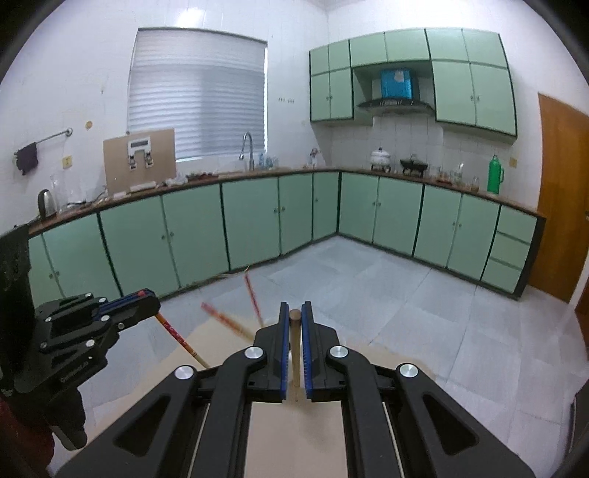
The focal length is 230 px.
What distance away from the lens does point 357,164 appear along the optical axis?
2715 mm

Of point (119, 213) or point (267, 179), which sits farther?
point (267, 179)

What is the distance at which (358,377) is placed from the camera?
0.217 ft

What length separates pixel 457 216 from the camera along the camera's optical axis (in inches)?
61.11

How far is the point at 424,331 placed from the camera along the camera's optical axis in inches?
45.37

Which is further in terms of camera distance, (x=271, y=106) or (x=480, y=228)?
(x=271, y=106)

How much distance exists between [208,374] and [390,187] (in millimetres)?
2217

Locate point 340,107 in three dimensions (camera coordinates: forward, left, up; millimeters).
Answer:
(2153, -518, 1627)

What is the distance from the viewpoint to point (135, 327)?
114.6 centimetres

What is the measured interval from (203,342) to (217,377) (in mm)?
511

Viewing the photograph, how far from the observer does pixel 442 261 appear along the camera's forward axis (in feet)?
5.788

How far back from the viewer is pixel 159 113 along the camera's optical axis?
140.9 centimetres

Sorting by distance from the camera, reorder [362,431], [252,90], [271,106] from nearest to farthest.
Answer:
[362,431] → [252,90] → [271,106]

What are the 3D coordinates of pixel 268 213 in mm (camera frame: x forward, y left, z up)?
(1825, 211, 306)

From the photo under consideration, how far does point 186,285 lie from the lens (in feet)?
5.016

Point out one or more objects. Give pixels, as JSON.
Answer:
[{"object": "plain wooden chopstick", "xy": [295, 349]}]

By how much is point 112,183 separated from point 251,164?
129.1 cm

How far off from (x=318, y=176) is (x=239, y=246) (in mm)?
1042
